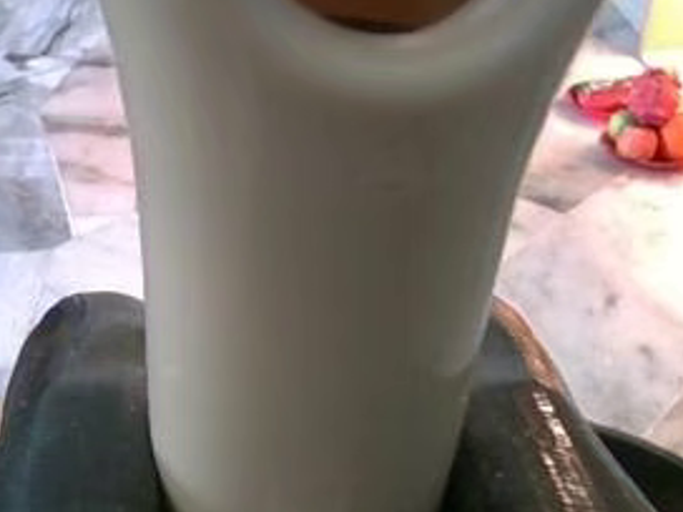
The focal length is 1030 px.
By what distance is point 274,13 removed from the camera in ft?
0.239

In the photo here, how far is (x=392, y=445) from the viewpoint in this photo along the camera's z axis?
0.062 m

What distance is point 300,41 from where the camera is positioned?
7.3 cm

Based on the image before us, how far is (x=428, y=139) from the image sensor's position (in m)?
0.080

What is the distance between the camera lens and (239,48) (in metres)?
0.074

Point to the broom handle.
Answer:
(330, 304)

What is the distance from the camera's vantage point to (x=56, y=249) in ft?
5.058

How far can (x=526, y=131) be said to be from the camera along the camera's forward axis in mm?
86

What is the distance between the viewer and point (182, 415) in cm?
6.1
